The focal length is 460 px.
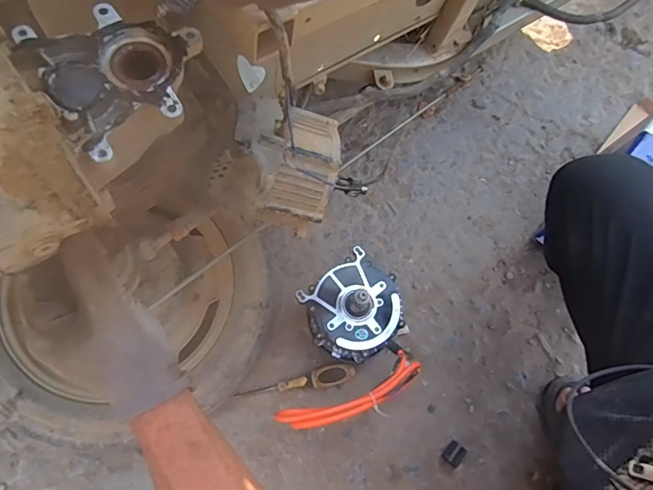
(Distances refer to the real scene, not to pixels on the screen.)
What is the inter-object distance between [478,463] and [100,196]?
2.122 ft

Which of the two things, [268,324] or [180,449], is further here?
[268,324]

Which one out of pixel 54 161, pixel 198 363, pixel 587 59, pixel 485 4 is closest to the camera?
pixel 54 161

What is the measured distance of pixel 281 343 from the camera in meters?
0.732

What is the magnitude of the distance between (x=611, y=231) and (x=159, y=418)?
47.2 cm

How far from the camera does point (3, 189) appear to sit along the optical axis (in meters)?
0.244

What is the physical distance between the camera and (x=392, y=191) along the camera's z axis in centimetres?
84.3

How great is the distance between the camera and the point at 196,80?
0.663 metres

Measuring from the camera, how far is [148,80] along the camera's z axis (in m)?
0.322

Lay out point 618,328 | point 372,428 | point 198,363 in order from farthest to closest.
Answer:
point 372,428, point 198,363, point 618,328

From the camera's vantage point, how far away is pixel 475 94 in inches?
36.39

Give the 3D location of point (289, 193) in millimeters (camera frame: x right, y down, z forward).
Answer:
(-41, -56, 502)

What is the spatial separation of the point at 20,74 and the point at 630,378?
1.901ft

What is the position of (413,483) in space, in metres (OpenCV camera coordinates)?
(0.127, 0.348, 0.680)

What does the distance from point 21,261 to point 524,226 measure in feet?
2.554

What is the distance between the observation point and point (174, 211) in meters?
0.722

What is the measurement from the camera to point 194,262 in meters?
0.726

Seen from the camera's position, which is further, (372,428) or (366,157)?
(366,157)

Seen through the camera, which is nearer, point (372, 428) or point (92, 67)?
point (92, 67)

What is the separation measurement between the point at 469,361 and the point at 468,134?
422 mm

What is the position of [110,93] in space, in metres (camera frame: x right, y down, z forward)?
(-0.144, -0.101, 0.305)

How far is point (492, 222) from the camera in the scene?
2.732 ft

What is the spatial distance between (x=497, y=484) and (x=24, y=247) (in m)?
0.693
